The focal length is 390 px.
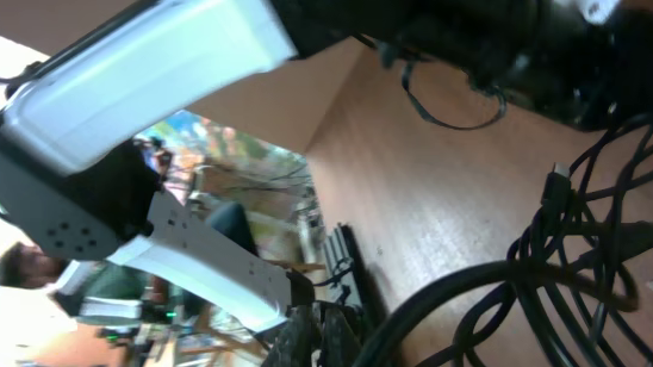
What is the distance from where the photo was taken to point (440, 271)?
464mm

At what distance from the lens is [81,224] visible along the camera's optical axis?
26.3cm

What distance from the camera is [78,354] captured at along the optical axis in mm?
2988

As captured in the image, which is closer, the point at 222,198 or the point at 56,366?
the point at 222,198

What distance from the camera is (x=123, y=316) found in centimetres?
152.6

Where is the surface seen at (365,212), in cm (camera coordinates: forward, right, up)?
(64.8, 6.5, -4.9)

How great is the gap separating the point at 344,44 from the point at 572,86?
0.686m

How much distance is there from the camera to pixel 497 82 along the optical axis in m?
0.240

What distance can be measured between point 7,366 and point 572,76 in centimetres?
388.1

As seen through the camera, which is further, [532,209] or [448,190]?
[448,190]

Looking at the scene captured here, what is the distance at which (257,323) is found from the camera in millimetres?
419

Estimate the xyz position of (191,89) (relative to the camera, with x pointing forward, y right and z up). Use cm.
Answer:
(22.5, -7.9, 5.5)

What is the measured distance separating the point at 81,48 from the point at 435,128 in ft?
1.473

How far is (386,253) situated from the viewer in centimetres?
56.6

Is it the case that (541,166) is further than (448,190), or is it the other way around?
(448,190)

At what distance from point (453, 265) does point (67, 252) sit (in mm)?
379

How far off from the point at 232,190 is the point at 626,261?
2487 millimetres

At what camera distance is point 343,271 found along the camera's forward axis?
0.600 metres

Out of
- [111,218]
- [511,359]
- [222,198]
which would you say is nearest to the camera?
[111,218]

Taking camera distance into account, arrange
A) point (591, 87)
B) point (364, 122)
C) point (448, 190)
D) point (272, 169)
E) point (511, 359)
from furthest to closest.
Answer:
point (272, 169)
point (364, 122)
point (448, 190)
point (511, 359)
point (591, 87)

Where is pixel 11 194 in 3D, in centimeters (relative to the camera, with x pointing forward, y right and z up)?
(23.9, -19.9, -0.7)

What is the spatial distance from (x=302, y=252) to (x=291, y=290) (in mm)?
2290

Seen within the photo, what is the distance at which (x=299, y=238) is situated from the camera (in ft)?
8.871
